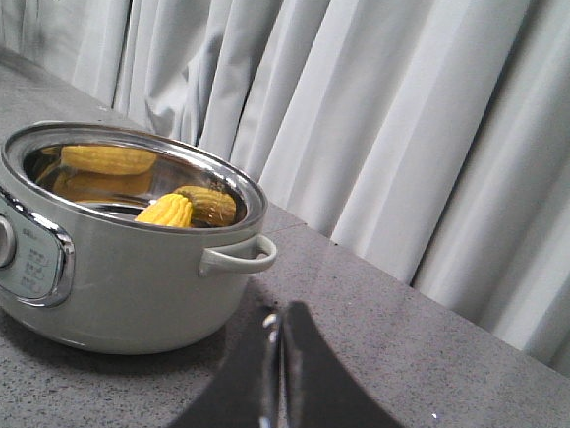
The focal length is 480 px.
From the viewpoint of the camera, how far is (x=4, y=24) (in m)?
1.36

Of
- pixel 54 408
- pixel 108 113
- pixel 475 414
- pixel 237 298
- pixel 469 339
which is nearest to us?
pixel 54 408

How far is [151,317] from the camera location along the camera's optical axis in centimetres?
38.1

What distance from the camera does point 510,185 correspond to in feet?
2.14

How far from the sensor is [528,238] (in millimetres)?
686

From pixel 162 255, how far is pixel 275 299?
0.25 meters

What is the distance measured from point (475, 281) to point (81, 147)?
55.9cm

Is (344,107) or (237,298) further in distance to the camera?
(344,107)

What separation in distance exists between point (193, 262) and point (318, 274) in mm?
331

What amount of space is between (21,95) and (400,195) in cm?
79.3

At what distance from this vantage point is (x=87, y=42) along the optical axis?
115.3 centimetres

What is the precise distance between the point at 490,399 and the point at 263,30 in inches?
27.29

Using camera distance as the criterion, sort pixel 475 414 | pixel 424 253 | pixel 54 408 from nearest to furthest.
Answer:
pixel 54 408, pixel 475 414, pixel 424 253

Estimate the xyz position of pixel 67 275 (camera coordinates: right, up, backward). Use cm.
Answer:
(-15.9, -4.5, -35.4)

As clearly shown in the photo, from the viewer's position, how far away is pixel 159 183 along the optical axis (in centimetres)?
56.9

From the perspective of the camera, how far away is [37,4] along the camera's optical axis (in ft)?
4.12

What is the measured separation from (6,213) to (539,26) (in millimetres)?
645

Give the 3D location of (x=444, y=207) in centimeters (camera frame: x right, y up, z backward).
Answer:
(24.1, 1.1, -72.8)

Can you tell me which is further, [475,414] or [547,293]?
[547,293]

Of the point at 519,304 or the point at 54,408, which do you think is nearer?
the point at 54,408

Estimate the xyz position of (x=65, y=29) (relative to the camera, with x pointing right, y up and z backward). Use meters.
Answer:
(-0.551, 0.463, -1.205)

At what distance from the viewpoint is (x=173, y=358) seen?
17.06 inches

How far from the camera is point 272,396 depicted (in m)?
0.08
